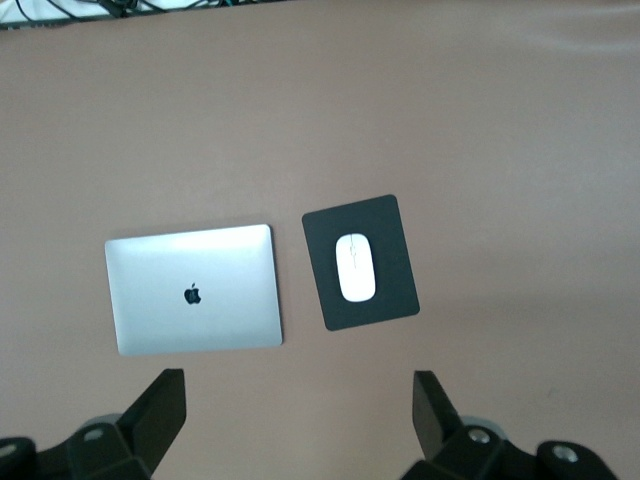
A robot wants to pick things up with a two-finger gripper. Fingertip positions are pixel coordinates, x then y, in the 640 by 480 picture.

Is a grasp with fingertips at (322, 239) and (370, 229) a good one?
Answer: No

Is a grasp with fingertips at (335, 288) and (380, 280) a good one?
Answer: Yes

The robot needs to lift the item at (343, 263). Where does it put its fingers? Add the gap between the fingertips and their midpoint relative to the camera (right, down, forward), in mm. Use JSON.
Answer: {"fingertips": [[332, 269], [378, 263]], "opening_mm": 78, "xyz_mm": [55, 38, 661]}

